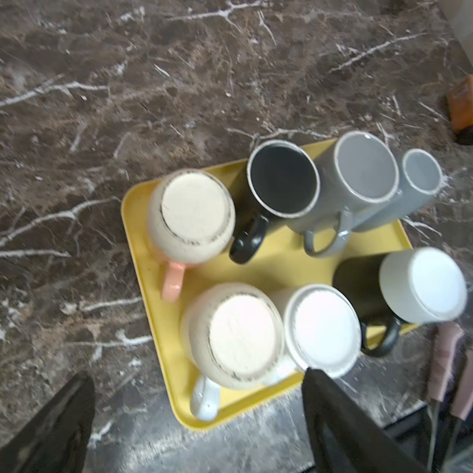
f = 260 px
[request] If a box is put right beside the white mug at (x=320, y=321) on its left-hand side in the picture, is it horizontally closer to the pale speckled handle at (x=449, y=332) than the white mug at (x=320, y=321) is?
[reply] no
[request] For 'the gripper does not have the pale speckled handle at (x=449, y=332) on its ___ side' to be inaccurate in the camera view, which word goes in the blank, right or left?
[reply] right
